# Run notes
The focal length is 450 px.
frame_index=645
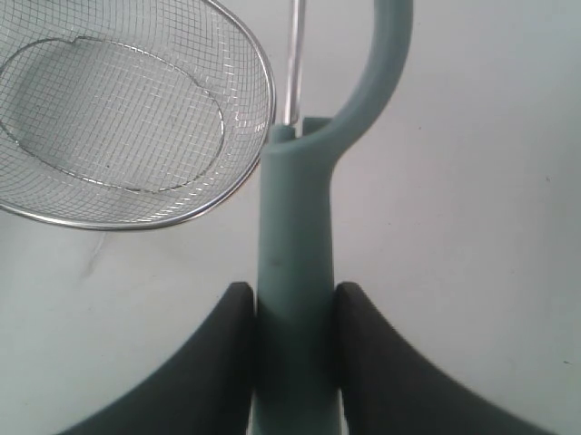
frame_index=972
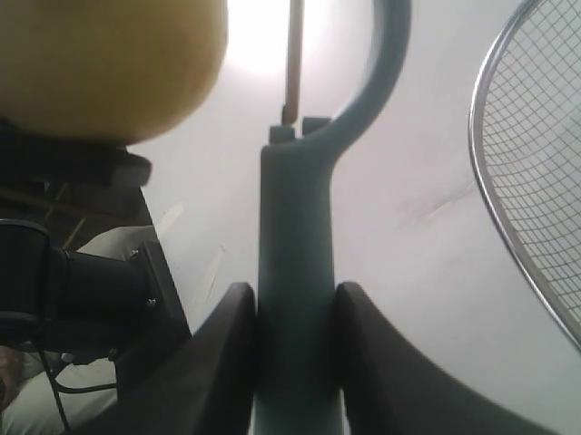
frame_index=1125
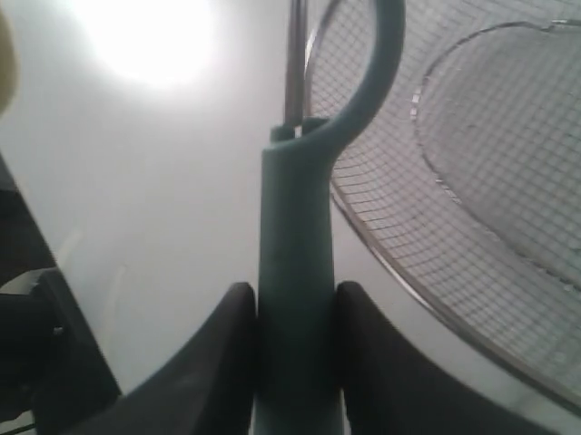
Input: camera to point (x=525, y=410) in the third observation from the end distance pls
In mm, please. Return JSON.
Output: {"answer_mm": 337}
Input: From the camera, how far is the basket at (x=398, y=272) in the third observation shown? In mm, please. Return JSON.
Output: {"answer_mm": 202}
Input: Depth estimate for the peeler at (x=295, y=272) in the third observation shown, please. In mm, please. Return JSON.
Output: {"answer_mm": 103}
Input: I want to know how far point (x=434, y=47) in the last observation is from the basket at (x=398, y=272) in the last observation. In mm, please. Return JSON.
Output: {"answer_mm": 159}
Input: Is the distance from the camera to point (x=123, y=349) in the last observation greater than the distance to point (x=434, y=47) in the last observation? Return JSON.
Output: {"answer": true}
